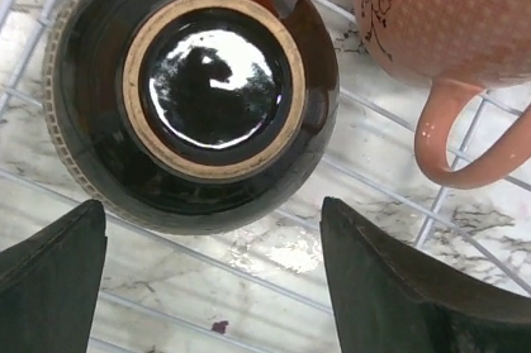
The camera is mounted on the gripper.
Compared with the dark bowl at pixel (191, 74), is the dish rack at pixel (365, 87) on the right or the left in the picture?
Right.
In comparison to the dish rack at pixel (365, 87), how is the dark bowl at pixel (191, 74) placed relative to the camera: farther or closer?
Closer.
